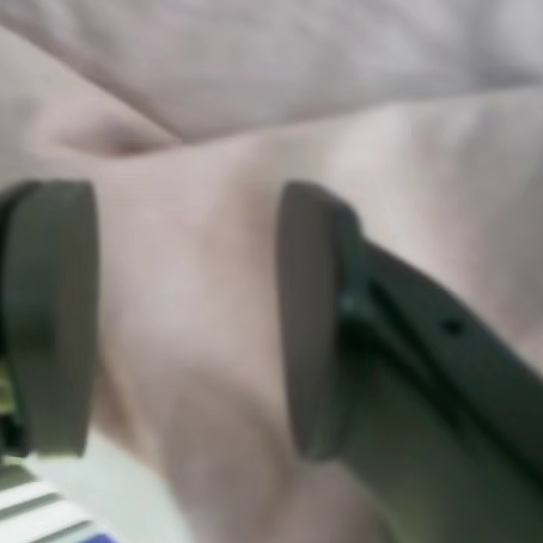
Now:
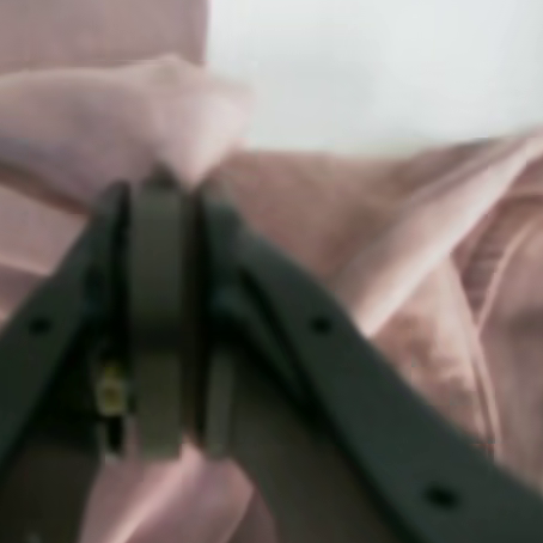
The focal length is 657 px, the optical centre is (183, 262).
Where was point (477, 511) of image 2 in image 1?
on the gripper
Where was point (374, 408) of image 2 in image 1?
on the gripper
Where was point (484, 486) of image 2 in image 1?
on the gripper
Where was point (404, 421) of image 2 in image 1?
on the gripper
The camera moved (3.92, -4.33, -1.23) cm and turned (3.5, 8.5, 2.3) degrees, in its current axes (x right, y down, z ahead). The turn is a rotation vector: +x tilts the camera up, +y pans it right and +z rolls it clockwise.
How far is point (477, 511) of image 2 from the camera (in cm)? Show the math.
Match in image 1: it moves with the camera, so can't triangulate
Estimated depth ~ 5.7 cm
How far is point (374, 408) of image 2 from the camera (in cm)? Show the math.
Match in image 1: it moves with the camera, so can't triangulate
Estimated depth ~ 6.9 cm
